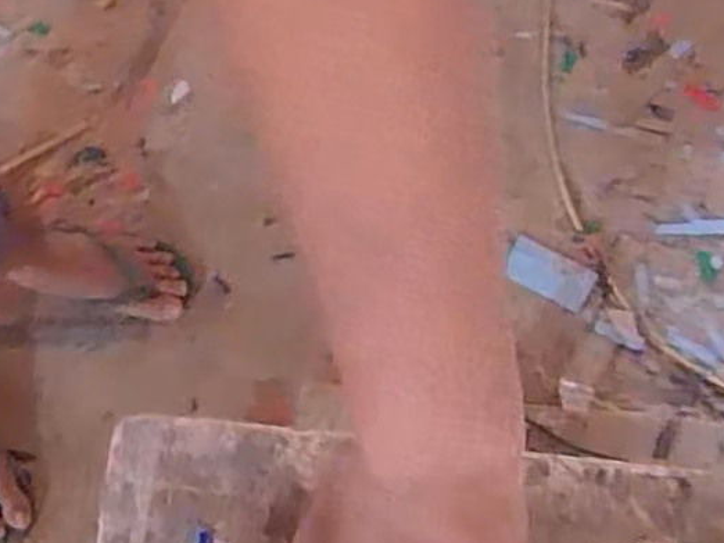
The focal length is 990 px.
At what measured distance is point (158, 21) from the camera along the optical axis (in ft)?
4.419

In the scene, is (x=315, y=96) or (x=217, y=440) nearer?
(x=217, y=440)

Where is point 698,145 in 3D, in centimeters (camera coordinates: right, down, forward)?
(45.5, -17.1, 134.2)

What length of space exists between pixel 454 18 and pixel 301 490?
41.32 inches

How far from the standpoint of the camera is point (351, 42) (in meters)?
1.395

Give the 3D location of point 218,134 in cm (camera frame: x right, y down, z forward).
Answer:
(-19.4, -18.6, 133.0)

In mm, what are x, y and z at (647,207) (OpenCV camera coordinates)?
(384, -86, 1337)

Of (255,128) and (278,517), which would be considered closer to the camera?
(278,517)

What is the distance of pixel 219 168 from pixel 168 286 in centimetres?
17.6

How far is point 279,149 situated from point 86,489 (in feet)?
1.672

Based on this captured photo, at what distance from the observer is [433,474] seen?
33.9cm

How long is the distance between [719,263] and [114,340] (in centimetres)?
80.1

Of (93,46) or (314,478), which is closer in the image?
(314,478)

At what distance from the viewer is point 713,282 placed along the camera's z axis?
1317 mm

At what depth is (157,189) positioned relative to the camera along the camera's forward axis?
130.6 cm

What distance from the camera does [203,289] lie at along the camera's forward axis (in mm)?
1278

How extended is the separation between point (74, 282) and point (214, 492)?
0.869 m

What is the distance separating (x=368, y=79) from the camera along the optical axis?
1.391 metres

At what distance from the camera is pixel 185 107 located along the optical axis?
133.1 cm

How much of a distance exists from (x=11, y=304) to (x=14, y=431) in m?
0.158

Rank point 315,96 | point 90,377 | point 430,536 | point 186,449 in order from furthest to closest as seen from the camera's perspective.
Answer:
point 315,96 > point 90,377 > point 186,449 > point 430,536

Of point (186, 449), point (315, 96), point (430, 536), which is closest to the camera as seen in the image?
point (430, 536)

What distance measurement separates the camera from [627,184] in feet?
4.412
